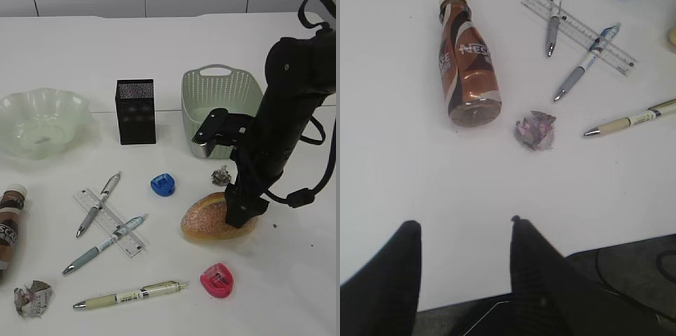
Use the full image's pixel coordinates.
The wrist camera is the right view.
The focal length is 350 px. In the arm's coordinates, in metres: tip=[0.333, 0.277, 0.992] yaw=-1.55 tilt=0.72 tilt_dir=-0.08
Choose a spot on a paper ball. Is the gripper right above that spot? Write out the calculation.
Paper ball: at (537, 129)
Where the gripper would land: (441, 267)
Offset right in the image ≈ 0.096 m
Offset up in the image ≈ 0.141 m
Image right, in the arm's axes = (cos(yaw), sin(yaw)) = (cos(-1.55), sin(-1.55)) = (0.021, -1.000)
Image up, in the arm's axes = (-sin(yaw), cos(yaw)) = (1.000, 0.021)
Move = offset right * image right + offset up * image up = 0.096 * (0.021, -1.000) + 0.141 * (1.000, 0.021) = (0.143, -0.093) m
Target = tip + move = (0.333, 0.277) + (0.143, -0.093) = (0.476, 0.184) m
Distance to move = sqrt(0.143^2 + (-0.093)^2) = 0.171 m
Lined up (within 0.02 m)? 0.171 >= 0.02, so no
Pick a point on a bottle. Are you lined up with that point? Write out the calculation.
Bottle: at (467, 64)
Where the gripper would land: (441, 267)
Offset right in the image ≈ 0.018 m
Offset up in the image ≈ 0.193 m
Image right, in the arm's axes = (cos(yaw), sin(yaw)) = (cos(-1.55), sin(-1.55)) = (0.021, -1.000)
Image up, in the arm's axes = (-sin(yaw), cos(yaw)) = (1.000, 0.021)
Move = offset right * image right + offset up * image up = 0.018 * (0.021, -1.000) + 0.193 * (1.000, 0.021) = (0.193, -0.014) m
Target = tip + move = (0.333, 0.277) + (0.193, -0.014) = (0.526, 0.263) m
Distance to move = sqrt(0.193^2 + (-0.014)^2) = 0.194 m
Lined up (within 0.02 m)? 0.194 >= 0.02, so no
